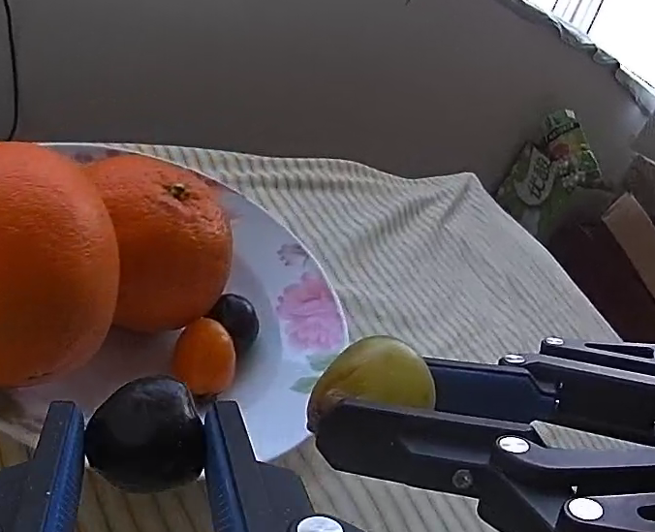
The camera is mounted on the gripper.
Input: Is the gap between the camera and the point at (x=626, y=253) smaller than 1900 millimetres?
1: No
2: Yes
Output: 2
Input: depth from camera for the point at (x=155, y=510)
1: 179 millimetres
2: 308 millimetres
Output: 1
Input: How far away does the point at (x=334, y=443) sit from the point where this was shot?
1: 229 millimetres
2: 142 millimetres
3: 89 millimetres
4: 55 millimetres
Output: 2
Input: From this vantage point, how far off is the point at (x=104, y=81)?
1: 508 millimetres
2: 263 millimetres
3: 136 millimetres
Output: 1
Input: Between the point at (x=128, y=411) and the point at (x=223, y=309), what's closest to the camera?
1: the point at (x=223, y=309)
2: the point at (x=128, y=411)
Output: 2
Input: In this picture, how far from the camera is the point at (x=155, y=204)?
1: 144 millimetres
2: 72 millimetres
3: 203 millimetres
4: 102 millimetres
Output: 3
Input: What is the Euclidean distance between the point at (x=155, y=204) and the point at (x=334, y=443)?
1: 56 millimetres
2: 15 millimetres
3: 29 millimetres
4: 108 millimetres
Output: 4
